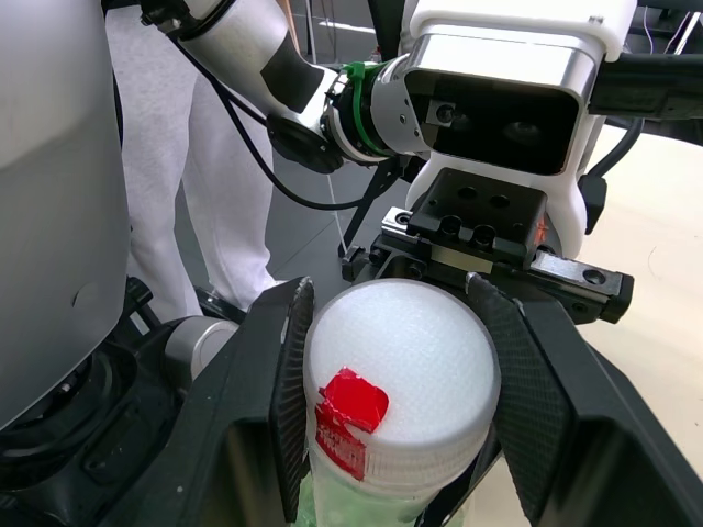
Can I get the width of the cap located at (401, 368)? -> ~1.4 in
